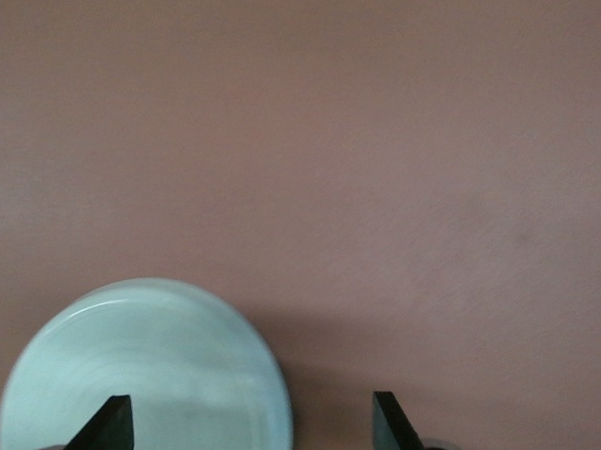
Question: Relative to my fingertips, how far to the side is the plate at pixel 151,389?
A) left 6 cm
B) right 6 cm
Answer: A) left 6 cm

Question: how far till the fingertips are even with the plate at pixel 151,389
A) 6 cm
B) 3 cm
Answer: A) 6 cm

